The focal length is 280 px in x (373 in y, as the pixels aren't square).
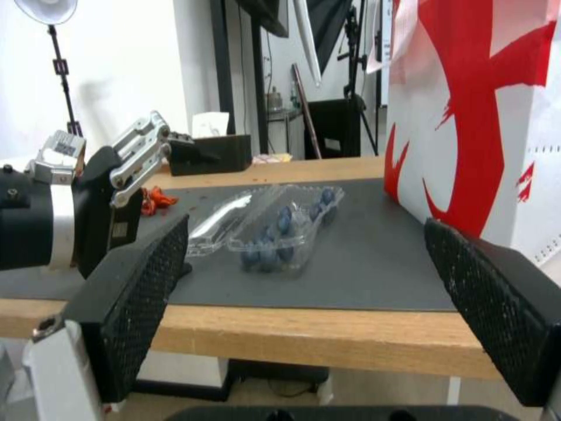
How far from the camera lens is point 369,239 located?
1.163 ft

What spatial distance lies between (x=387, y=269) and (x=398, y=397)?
103.4 cm

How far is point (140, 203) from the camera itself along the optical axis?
0.792 feet

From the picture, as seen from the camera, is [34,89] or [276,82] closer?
[34,89]

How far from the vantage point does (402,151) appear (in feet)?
1.262

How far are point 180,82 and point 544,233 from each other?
89.9 cm

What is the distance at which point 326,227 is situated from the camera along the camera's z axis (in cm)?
39.8

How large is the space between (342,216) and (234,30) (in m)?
0.891

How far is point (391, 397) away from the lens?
43.96 inches

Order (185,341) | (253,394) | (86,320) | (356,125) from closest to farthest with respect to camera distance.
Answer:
(86,320) < (185,341) < (253,394) < (356,125)

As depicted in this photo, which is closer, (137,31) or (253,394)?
(137,31)

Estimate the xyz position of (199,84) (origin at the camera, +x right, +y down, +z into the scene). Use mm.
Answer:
(-286, -332, 978)

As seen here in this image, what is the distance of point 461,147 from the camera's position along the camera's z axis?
261 millimetres

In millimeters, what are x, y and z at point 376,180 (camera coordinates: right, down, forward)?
(200, -50, 598)

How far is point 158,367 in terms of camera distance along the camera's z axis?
121.2 cm

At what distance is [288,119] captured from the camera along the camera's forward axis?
6.431 ft

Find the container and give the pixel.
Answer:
[281,228]

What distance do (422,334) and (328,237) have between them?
0.573 feet
